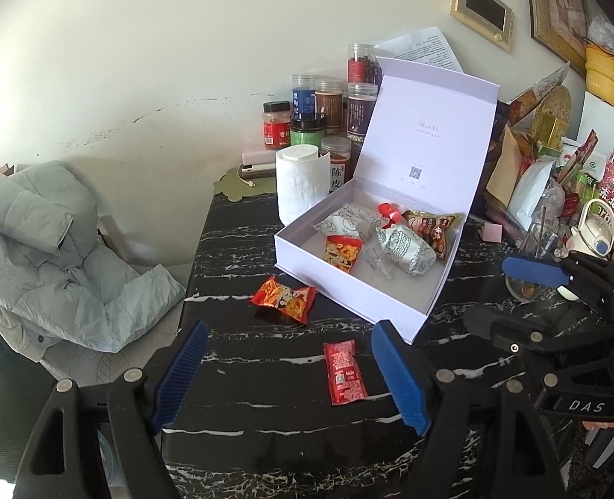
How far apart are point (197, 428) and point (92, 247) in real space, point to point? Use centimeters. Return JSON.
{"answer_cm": 71.3}
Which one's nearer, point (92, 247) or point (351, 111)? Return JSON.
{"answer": "point (351, 111)"}
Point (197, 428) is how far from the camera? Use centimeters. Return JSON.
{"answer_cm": 21.3}
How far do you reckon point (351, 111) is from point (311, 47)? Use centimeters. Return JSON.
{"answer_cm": 20.1}
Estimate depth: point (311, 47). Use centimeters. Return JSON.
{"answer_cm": 46.2}
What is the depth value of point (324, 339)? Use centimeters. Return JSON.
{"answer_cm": 30.4}
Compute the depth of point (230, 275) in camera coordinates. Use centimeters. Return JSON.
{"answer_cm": 37.9}
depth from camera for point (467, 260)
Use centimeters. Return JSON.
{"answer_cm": 40.1}
